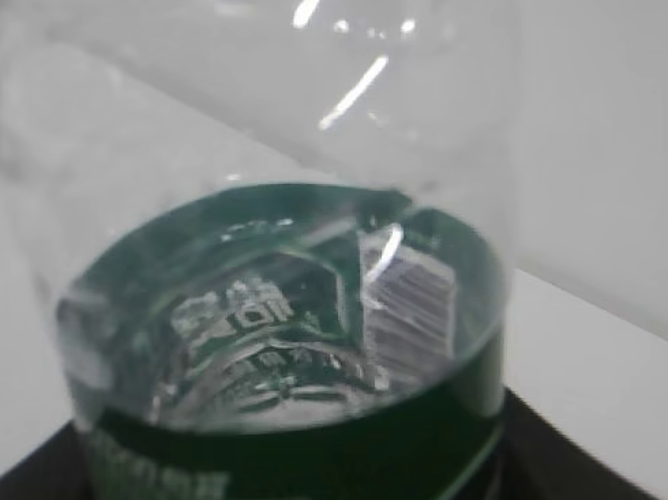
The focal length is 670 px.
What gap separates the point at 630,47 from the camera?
1.091 ft

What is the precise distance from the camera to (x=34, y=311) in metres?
0.340

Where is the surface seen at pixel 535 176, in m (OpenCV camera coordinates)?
(0.118, -0.043, 0.401)

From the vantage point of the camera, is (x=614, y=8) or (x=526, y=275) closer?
(x=614, y=8)

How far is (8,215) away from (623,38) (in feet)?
1.103

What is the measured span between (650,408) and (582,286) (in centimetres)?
8.2

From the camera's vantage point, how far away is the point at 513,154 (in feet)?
1.299

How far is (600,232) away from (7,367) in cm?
33.6

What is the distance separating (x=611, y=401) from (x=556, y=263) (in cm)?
8.9

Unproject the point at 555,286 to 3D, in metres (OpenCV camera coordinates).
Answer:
(0.147, 0.024, 0.453)

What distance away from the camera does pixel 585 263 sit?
43.0 cm

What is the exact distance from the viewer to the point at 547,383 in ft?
1.309

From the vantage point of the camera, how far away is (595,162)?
0.381 metres

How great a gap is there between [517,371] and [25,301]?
27.6 centimetres

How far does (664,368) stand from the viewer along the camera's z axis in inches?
17.01

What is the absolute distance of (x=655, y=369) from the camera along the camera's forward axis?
42.9cm

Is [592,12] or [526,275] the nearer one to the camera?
[592,12]

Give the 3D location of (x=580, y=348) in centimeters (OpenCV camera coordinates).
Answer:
(15.2, 6.1, 42.4)

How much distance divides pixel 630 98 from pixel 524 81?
2.08 inches

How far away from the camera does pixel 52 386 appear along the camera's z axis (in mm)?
319
